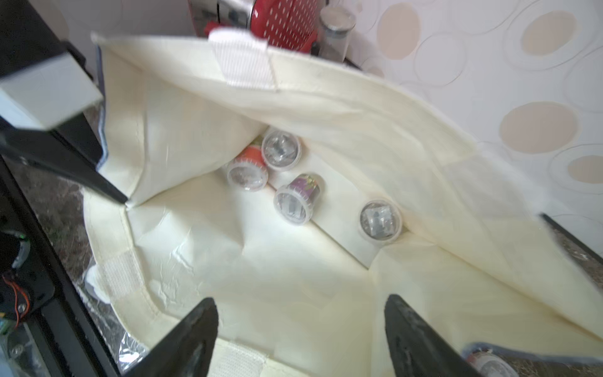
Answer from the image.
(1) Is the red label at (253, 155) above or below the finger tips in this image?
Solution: Above
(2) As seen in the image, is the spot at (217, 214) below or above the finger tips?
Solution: Above
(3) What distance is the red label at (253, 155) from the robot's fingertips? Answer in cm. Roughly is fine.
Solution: Approx. 29 centimeters
